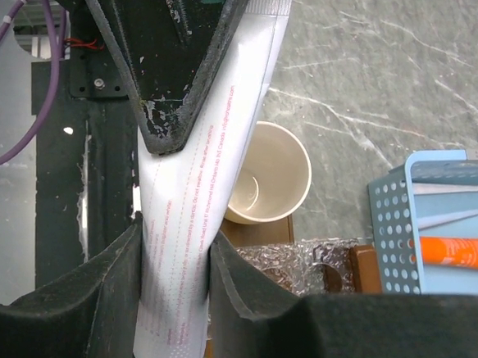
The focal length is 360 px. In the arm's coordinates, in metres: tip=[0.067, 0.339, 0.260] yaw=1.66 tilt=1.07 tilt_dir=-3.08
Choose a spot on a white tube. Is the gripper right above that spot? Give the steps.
White tube: at (188, 179)
Spot straight below the gripper: (174, 234)
Offset right in the image ≈ 0.004 m
Offset up in the image ≈ 0.016 m
Image right, in the arm's axes = (cos(yaw), sin(yaw)) = (cos(1.66), sin(1.66)) = (-0.089, 0.996)
Image up, in the arm's axes = (-sin(yaw), cos(yaw)) = (-0.996, -0.089)
Move = offset right · image right + offset up · image up = 0.004 · (-0.089, 0.996) + 0.016 · (-0.996, -0.089) = (-0.016, 0.003) m
Goal = tip + move = (0.067, 0.339) + (-0.016, 0.003) = (0.051, 0.342) m
Distance to move = √((-0.016)² + 0.003²) = 0.016 m
Lined up (within 0.02 m)? 0.016 < 0.02, so yes
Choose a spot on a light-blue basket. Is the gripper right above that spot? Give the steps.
Light-blue basket: at (472, 166)
Spot straight below the gripper: (174, 234)
Offset right in the image ≈ 0.314 m
Offset up in the image ≈ 0.086 m
Image right, in the arm's axes = (cos(yaw), sin(yaw)) = (cos(1.66), sin(1.66)) = (-0.089, 0.996)
Image up, in the arm's axes = (-sin(yaw), cos(yaw)) = (-0.996, -0.089)
Move = offset right · image right + offset up · image up = 0.314 · (-0.089, 0.996) + 0.086 · (-0.996, -0.089) = (-0.114, 0.305) m
Goal = tip + move = (0.067, 0.339) + (-0.114, 0.305) = (-0.047, 0.644) m
Distance to move = √((-0.114)² + 0.305²) = 0.326 m
Lined up (within 0.02 m)? 0.326 ≥ 0.02, so no
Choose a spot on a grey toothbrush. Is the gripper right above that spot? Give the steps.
Grey toothbrush: at (434, 220)
Spot straight below the gripper: (174, 234)
Offset right in the image ≈ 0.300 m
Offset up in the image ≈ 0.034 m
Image right, in the arm's axes = (cos(yaw), sin(yaw)) = (cos(1.66), sin(1.66)) = (-0.089, 0.996)
Image up, in the arm's axes = (-sin(yaw), cos(yaw)) = (-0.996, -0.089)
Move = offset right · image right + offset up · image up = 0.300 · (-0.089, 0.996) + 0.034 · (-0.996, -0.089) = (-0.061, 0.296) m
Goal = tip + move = (0.067, 0.339) + (-0.061, 0.296) = (0.006, 0.635) m
Distance to move = √((-0.061)² + 0.296²) = 0.302 m
Lined up (within 0.02 m)? 0.302 ≥ 0.02, so no
